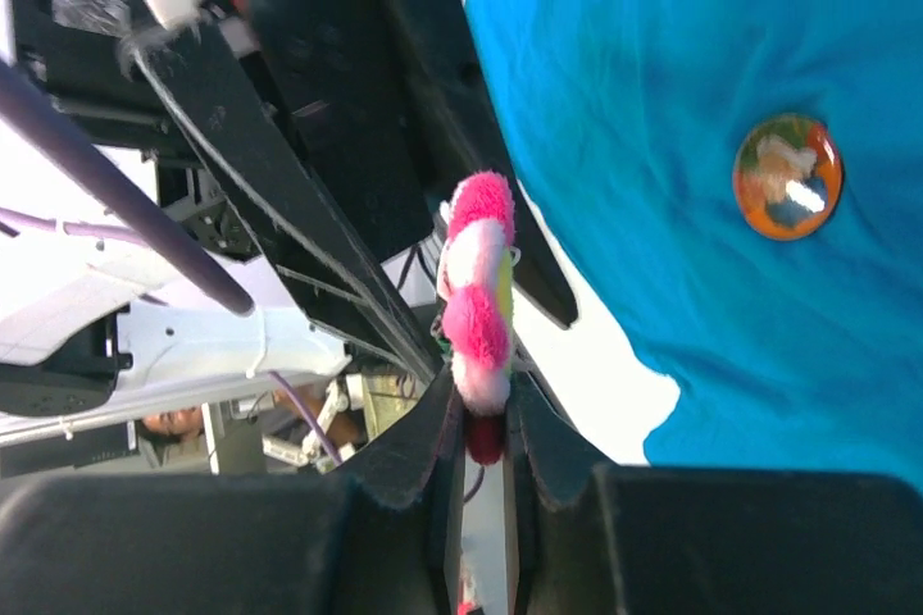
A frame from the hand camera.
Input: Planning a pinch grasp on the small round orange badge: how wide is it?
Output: To grasp the small round orange badge, the gripper must open about 4 centimetres.
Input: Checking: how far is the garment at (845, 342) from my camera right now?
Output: In camera coordinates, the garment at (845, 342) has a depth of 19 centimetres.
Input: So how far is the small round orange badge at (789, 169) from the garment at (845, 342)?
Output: The estimated distance from the garment at (845, 342) to the small round orange badge at (789, 169) is 6 centimetres.
